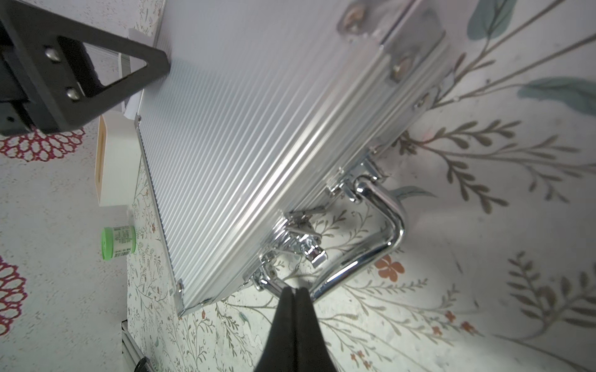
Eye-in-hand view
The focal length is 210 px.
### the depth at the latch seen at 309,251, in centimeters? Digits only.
12.0

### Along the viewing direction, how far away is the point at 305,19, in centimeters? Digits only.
7.8

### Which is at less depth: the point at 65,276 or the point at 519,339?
point at 519,339

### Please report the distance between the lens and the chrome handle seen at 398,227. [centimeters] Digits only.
10.3

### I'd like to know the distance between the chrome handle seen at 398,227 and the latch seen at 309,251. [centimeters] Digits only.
4.9

